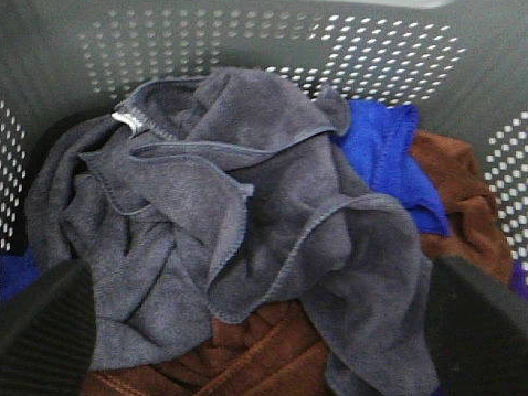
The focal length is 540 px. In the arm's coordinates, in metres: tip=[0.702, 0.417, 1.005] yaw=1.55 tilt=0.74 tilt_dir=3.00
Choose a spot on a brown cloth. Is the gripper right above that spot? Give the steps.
Brown cloth: pixel (241, 378)
Spot straight below the gripper: (208, 338)
Offset right in the picture ≈ 0.018 m
Offset up in the picture ≈ -0.022 m
Picture right, in the arm's axes = (cos(yaw), sin(yaw)) = (cos(1.55), sin(1.55)) = (0.021, 1.000)
Picture up, in the arm's axes = (-sin(yaw), cos(yaw)) = (-1.000, 0.021)
Move = offset right × picture right + offset up × picture up = 0.018 × (0.021, 1.000) + (-0.022) × (-1.000, 0.021) = (0.022, 0.018) m
Target = tip + move = (0.702, 0.417) + (0.022, 0.018) = (0.724, 0.435) m
Distance to move = √(0.022² + 0.018²) = 0.028 m
Lined up (within 0.02 m)? 0.028 ≥ 0.02, so no
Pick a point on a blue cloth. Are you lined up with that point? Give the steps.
Blue cloth: pixel (383, 150)
Spot straight below the gripper: (208, 338)
Offset right in the picture ≈ 0.116 m
Offset up in the picture ≈ 0.125 m
Picture right, in the arm's axes = (cos(yaw), sin(yaw)) = (cos(1.55), sin(1.55)) = (0.021, 1.000)
Picture up, in the arm's axes = (-sin(yaw), cos(yaw)) = (-1.000, 0.021)
Move = offset right × picture right + offset up × picture up = 0.116 × (0.021, 1.000) + 0.125 × (-1.000, 0.021) = (-0.123, 0.119) m
Target = tip + move = (0.702, 0.417) + (-0.123, 0.119) = (0.579, 0.536) m
Distance to move = √((-0.123)² + 0.119²) = 0.171 m
Lined up (within 0.02 m)? 0.171 ≥ 0.02, so no
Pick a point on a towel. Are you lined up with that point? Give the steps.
Towel: pixel (241, 234)
Spot straight below the gripper: (208, 338)
Offset right in the picture ≈ 0.011 m
Offset up in the picture ≈ 0.047 m
Picture right, in the arm's axes = (cos(yaw), sin(yaw)) = (cos(1.55), sin(1.55)) = (0.021, 1.000)
Picture up, in the arm's axes = (-sin(yaw), cos(yaw)) = (-1.000, 0.021)
Move = offset right × picture right + offset up × picture up = 0.011 × (0.021, 1.000) + 0.047 × (-1.000, 0.021) = (-0.047, 0.012) m
Target = tip + move = (0.702, 0.417) + (-0.047, 0.012) = (0.655, 0.429) m
Distance to move = √((-0.047)² + 0.012²) = 0.049 m
Lined up (within 0.02 m)? 0.049 ≥ 0.02, so no
